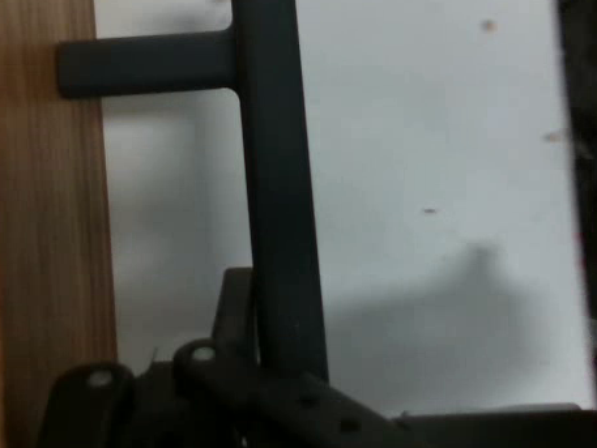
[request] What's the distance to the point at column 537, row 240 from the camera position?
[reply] Estimated at 23.7 centimetres.
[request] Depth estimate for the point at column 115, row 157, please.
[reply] 23.5 centimetres or so.
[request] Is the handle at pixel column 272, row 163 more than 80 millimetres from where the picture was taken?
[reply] yes
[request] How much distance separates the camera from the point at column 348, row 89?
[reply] Roughly 23.8 centimetres.
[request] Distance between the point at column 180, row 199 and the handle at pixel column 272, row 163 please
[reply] Approximately 8.5 centimetres.
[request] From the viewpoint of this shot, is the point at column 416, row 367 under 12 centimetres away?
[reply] no
